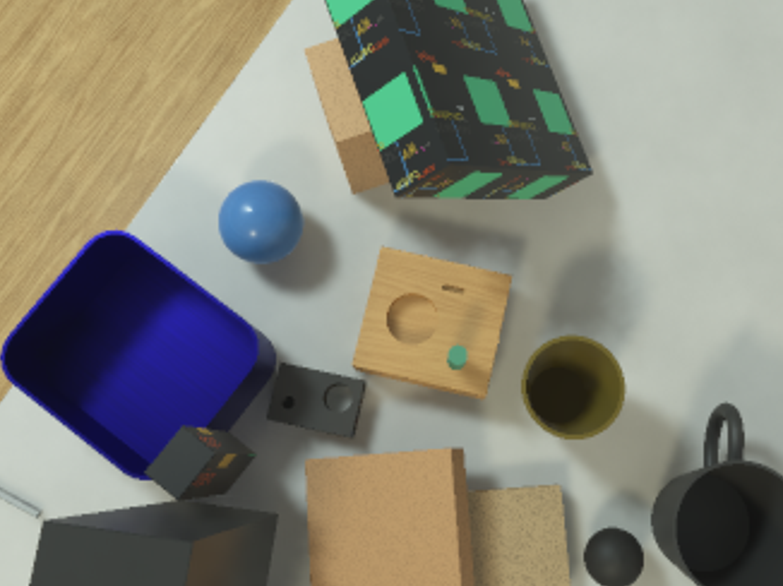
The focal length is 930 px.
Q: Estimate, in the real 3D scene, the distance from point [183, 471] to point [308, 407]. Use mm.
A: 127 millimeters
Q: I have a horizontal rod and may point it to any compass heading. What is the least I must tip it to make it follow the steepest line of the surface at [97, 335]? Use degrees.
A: 0 degrees
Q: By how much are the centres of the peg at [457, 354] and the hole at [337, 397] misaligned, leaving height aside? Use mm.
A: 85 millimeters
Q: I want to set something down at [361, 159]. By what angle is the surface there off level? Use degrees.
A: 90 degrees
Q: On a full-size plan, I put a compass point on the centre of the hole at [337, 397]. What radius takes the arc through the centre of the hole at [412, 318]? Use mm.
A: 74 millimeters
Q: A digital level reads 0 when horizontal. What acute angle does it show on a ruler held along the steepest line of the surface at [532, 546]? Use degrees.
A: 0 degrees
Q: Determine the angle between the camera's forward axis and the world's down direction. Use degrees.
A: 11 degrees
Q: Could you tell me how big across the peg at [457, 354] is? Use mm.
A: 13 millimeters
